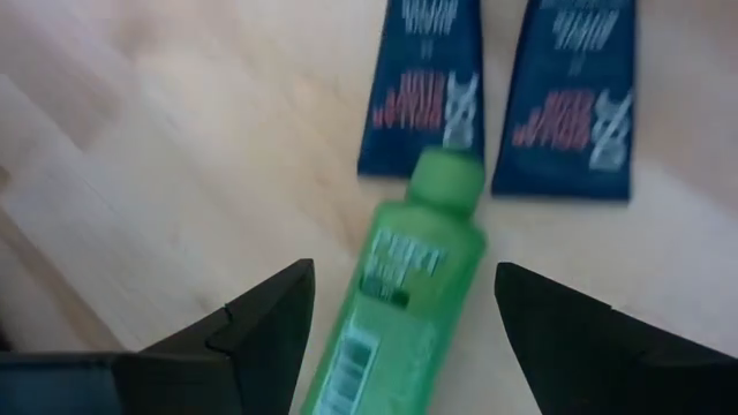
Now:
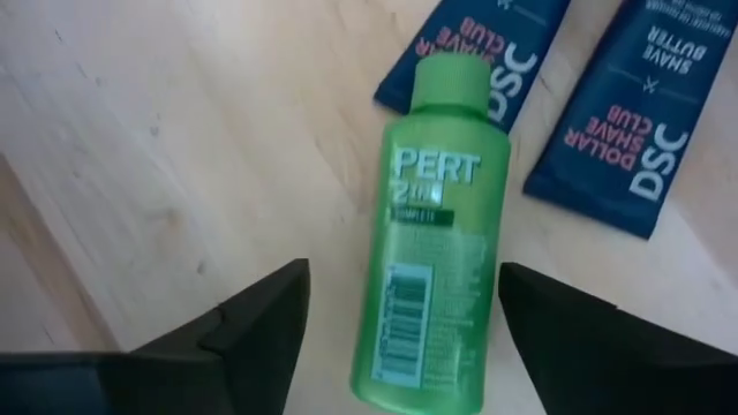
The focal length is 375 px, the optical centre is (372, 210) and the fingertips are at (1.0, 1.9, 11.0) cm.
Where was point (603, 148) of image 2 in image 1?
[553, 134]
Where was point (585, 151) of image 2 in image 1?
[535, 145]
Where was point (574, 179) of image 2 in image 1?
[535, 169]
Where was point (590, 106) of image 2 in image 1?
[527, 102]
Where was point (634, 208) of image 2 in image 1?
[601, 180]
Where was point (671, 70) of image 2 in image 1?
[589, 48]
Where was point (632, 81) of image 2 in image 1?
[556, 72]
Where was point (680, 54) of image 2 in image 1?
[593, 28]
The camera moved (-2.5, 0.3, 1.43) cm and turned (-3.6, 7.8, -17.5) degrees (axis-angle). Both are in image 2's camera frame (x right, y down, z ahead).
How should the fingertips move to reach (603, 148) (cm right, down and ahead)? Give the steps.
In image 1: (553, 134)
Lens distortion: small
With the camera's turn undone = (553, 134) rotated by (3.6, -7.8, 17.5) degrees = (513, 163)
Disparity in x = 513 − 603 = -90 px
Pixels from centre = 513 − 372 = 141 px
Depth = (focal length × move right − pixels from centre × move ahead) ÷ disparity = (375 × (-2.5) − 141 × 1.43) ÷ (-90) = (-937.5 − 201.63) ÷ (-90) = -1139.13 ÷ (-90) = 12.7 cm
Right of the camera = (x − centre x) × depth ÷ focal length = (603 − 372) × 12.7 ÷ 375 = 7.8 cm
Down from the camera = (y − centre y) × depth ÷ focal length = (148 − 210) × 12.7 ÷ 375 = -2.1 cm
Offset = (right, down, depth) − fingertips = (7.8, -2.1, 12.7) − (1.0, 1.9, 11.0) = (6.8, -4.0, 1.7) cm
Would the fingertips close on that exact spot? no
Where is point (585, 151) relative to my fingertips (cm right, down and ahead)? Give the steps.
In image 1: (535, 145)
Lens distortion: small
With the camera's turn undone = (535, 145) rotated by (3.6, -7.8, 17.5) degrees = (494, 167)
Disparity in x = 494 − 585 = -91 px
Pixels from centre = 494 − 372 = 122 px
Depth = (focal length × move right − pixels from centre × move ahead) ÷ disparity = (375 × (-2.5) − 122 × 1.43) ÷ (-91) = (-937.5 − 174.46) ÷ (-91) = -1111.96 ÷ (-91) = 12.2 cm
Right of the camera = (x − centre x) × depth ÷ focal length = (585 − 372) × 12.2 ÷ 375 = 6.9 cm
Down from the camera = (y − centre y) × depth ÷ focal length = (151 − 210) × 12.2 ÷ 375 = -1.9 cm
Offset = (right, down, depth) − fingertips = (6.9, -1.9, 12.2) − (1.0, 1.9, 11.0) = (5.9, -3.8, 1.2) cm
Would the fingertips close on that exact spot? no
